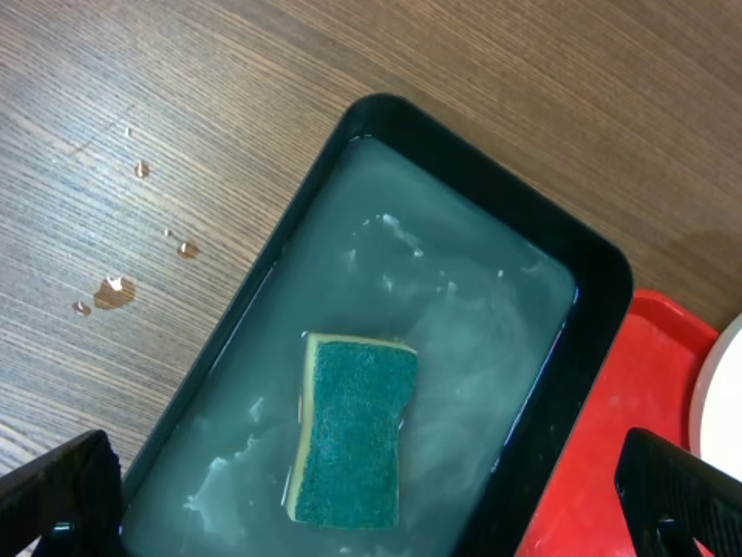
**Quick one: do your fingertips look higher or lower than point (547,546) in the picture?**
higher

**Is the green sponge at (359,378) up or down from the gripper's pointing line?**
down

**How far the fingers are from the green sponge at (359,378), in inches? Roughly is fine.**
6 inches

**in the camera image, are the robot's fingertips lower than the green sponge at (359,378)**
yes

